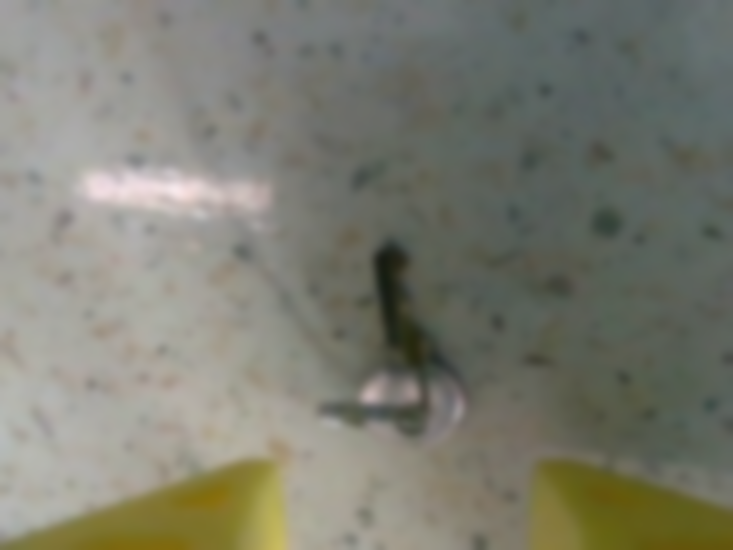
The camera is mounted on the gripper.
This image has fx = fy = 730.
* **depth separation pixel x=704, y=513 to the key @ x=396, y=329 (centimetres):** 2.3
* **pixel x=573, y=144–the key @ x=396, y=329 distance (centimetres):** 3.3
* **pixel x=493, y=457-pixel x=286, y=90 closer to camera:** pixel x=286, y=90
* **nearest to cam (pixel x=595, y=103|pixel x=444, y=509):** pixel x=595, y=103
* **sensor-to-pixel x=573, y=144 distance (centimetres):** 8.1
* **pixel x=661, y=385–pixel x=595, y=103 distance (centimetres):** 3.9
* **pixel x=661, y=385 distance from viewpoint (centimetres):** 9.4
